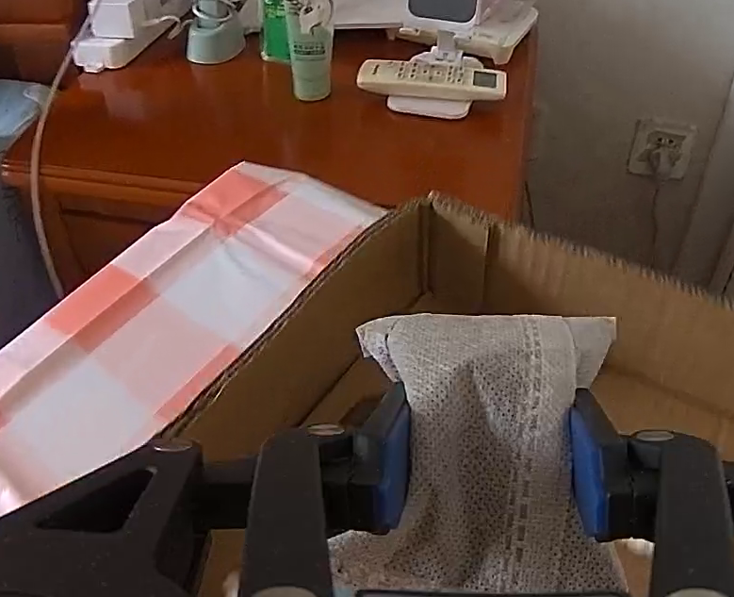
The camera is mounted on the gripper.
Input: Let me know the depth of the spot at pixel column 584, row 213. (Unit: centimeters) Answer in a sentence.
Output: The picture puts the spot at pixel column 584, row 213 at a depth of 97.5 centimeters.
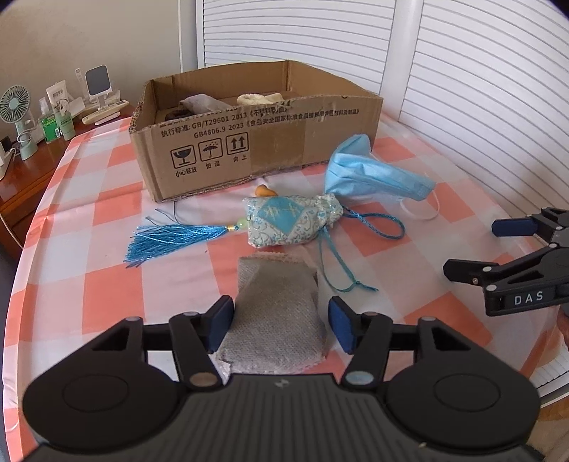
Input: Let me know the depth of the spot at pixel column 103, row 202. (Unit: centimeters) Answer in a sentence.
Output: The picture puts the spot at pixel column 103, row 202 at a depth of 22.6 centimeters.
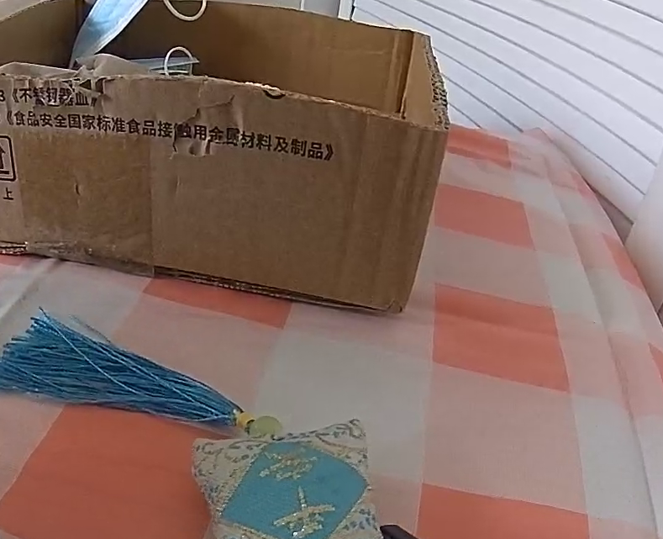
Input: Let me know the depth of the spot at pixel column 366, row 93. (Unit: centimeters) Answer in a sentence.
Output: The picture puts the spot at pixel column 366, row 93 at a depth of 42.6 centimeters.
